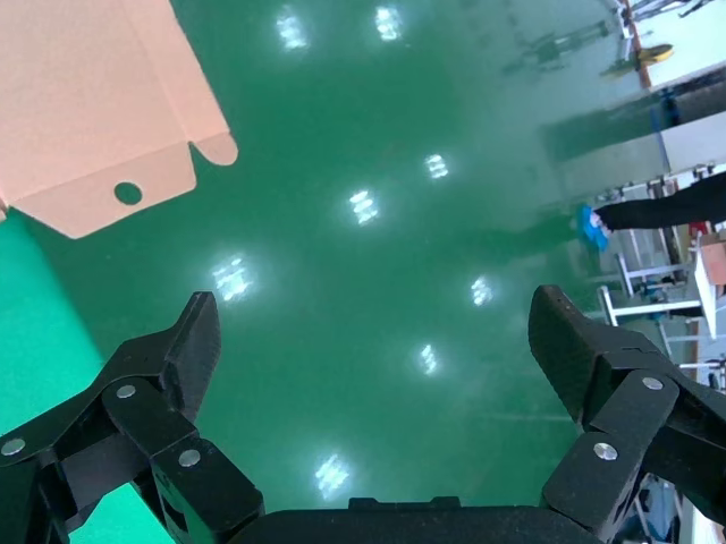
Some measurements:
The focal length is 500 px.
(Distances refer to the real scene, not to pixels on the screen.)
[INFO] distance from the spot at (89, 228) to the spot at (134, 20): 20.5 centimeters
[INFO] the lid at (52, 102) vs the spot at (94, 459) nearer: The spot at (94, 459)
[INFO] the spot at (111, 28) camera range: 42.8 centimeters
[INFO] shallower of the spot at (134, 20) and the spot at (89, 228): The spot at (89, 228)
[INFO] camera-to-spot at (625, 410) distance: 9.2 centimeters
